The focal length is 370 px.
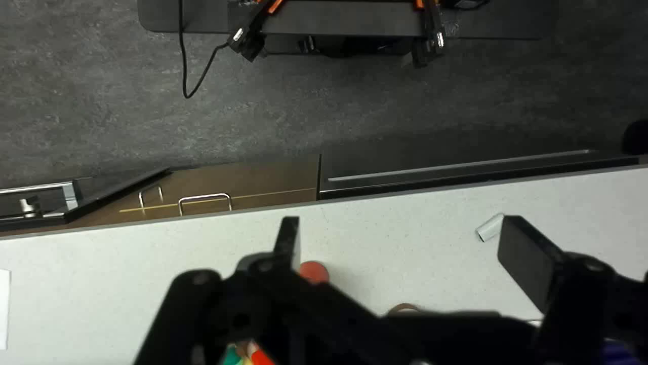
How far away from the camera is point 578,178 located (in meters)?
0.613

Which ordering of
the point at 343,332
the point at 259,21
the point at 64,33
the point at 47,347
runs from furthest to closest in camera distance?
the point at 64,33 > the point at 47,347 > the point at 259,21 > the point at 343,332

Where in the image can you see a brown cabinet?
(264,178)

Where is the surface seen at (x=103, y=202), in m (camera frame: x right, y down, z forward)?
(-0.530, 0.047, 0.888)

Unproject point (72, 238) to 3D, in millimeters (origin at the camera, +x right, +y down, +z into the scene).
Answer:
(-429, 94, 631)

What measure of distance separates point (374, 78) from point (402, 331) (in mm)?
1258

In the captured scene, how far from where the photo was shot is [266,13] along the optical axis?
0.583 meters

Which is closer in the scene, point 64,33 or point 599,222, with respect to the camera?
point 599,222

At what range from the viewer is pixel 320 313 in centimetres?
8.8

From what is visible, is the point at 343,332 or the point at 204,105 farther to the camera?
the point at 204,105

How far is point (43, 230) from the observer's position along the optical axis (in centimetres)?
65.6

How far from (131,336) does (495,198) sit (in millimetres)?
691

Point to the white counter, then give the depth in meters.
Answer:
[151, 264], 0.646 meters

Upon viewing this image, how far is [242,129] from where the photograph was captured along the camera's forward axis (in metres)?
1.299

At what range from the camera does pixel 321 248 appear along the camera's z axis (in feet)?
2.115

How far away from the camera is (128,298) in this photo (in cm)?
66.0

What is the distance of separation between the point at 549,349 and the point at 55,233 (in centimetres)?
75.3

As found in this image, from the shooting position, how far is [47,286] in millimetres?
651

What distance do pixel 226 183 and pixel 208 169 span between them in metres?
0.268
